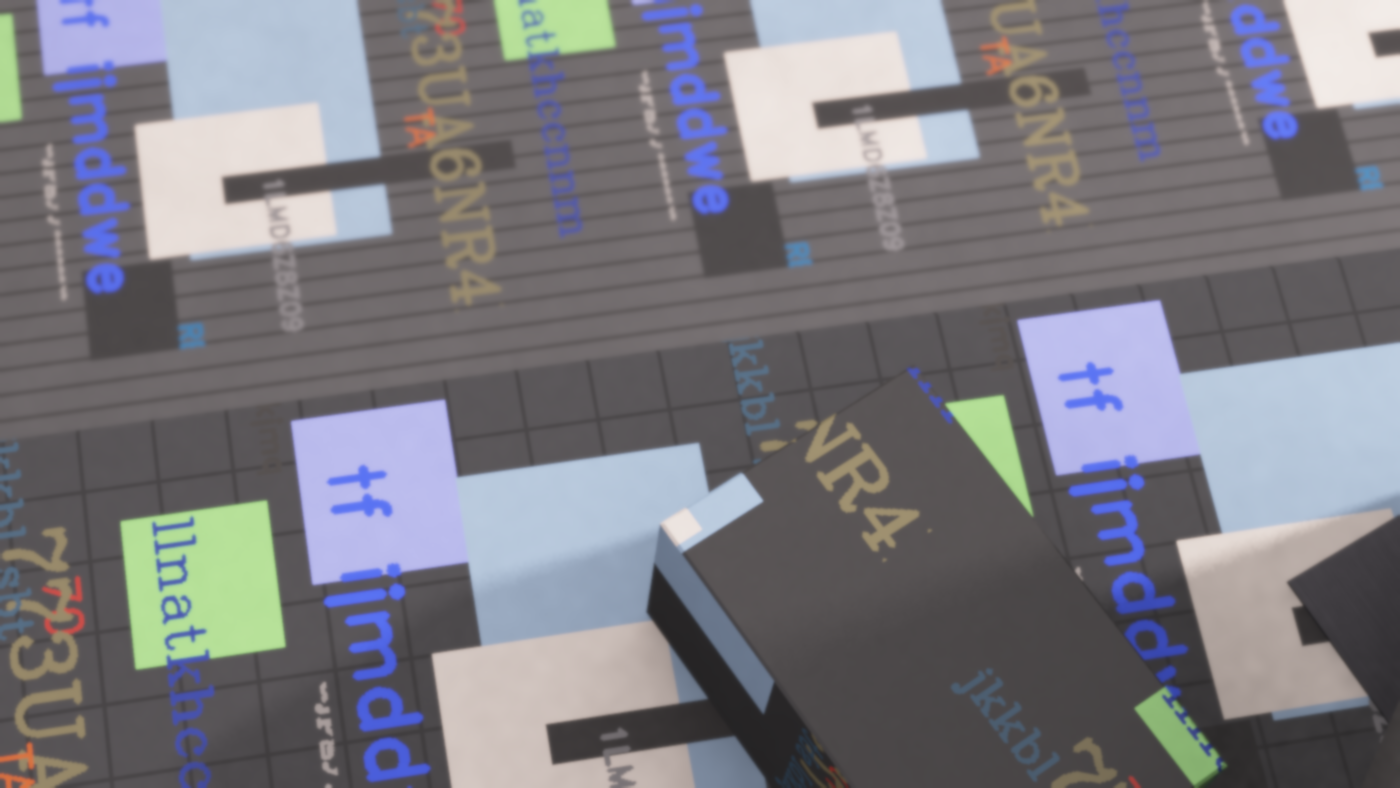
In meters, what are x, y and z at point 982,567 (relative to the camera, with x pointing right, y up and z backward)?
(0.068, -0.042, -0.636)

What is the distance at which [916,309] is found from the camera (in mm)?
1483

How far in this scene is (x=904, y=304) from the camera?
148.4 cm

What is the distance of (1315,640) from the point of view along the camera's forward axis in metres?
0.71

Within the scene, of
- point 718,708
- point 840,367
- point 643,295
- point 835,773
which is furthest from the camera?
point 643,295

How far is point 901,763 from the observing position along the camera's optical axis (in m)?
0.61

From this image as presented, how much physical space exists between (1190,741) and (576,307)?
87.7 centimetres

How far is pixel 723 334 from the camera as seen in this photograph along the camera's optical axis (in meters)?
1.47

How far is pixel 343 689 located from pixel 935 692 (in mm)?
160

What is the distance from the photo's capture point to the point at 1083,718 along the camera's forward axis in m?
0.62

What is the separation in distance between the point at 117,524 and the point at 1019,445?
245 millimetres

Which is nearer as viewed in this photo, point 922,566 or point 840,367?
point 922,566

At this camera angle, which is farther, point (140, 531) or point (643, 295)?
point (643, 295)

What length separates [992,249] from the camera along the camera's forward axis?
1.50 meters

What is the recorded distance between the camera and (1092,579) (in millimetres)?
710

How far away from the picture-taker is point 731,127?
152.2 centimetres

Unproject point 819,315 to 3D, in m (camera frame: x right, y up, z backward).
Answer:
(0.067, 0.044, -1.478)

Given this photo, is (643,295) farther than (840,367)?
Yes

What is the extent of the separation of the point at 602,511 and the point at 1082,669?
0.480ft

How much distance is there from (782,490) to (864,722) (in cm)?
6.1

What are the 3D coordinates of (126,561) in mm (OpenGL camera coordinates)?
(-151, -44, -693)

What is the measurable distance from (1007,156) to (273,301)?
1.410ft

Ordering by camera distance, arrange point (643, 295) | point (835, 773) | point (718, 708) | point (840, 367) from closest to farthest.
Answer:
point (835, 773), point (718, 708), point (840, 367), point (643, 295)
